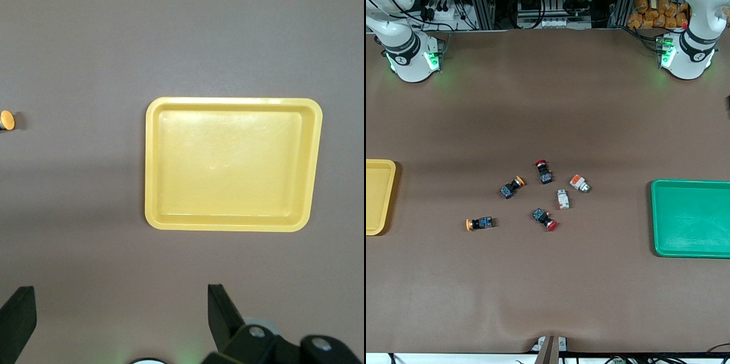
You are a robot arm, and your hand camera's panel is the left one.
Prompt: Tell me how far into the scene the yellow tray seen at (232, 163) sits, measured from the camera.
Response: 59.9 centimetres

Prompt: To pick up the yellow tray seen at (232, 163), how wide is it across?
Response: 33.7 centimetres

